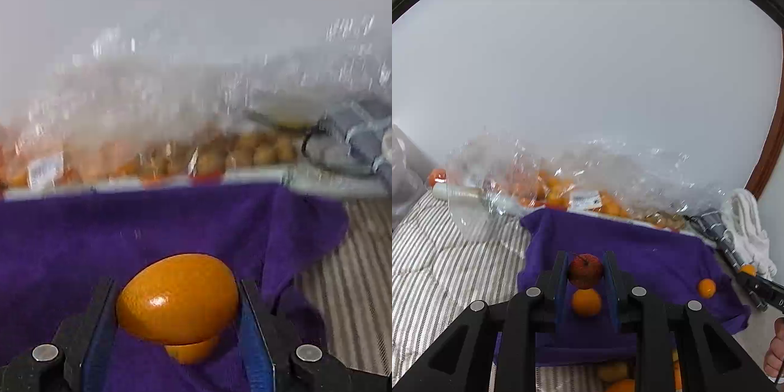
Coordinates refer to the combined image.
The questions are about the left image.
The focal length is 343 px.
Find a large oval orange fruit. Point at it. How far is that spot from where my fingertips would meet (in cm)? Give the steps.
Where the fingertips would meet: pixel (178, 294), depth: about 12.9 cm
Large oval orange fruit: pixel (177, 305), depth: about 9.6 cm
Forward = object depth - fingertip depth = 9.6 - 12.9 = -3.3 cm
Right of the fingertips: about -0.1 cm
Down from the fingertips: about -0.6 cm
Total distance = sqrt(forward^2 + right^2 + down^2) = sqrt((-3.3)^2 + (-0.1)^2 + (-0.6)^2) = 3.4 cm
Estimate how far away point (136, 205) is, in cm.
28.9
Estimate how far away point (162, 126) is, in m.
0.34
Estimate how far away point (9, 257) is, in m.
0.30
